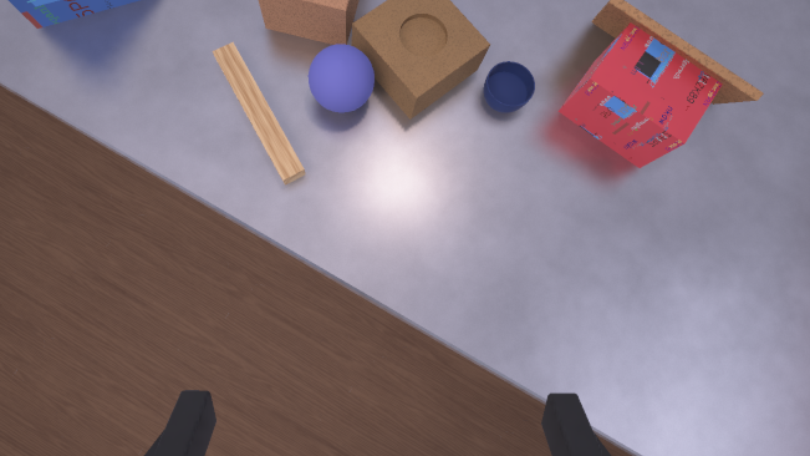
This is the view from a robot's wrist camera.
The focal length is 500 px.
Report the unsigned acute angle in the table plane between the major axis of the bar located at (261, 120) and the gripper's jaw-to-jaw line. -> 60°.
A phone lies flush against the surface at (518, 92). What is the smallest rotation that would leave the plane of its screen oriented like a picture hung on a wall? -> 90°.
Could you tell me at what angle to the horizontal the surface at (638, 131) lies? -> 90°.
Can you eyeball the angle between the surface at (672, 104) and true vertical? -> 90°.
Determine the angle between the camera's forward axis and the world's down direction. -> 13°.
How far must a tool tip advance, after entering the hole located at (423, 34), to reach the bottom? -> 6mm.
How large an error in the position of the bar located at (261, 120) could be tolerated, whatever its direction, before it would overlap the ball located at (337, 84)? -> 35mm.
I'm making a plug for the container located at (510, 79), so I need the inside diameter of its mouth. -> 39mm.
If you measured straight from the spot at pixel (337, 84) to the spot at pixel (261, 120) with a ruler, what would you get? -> 72mm.
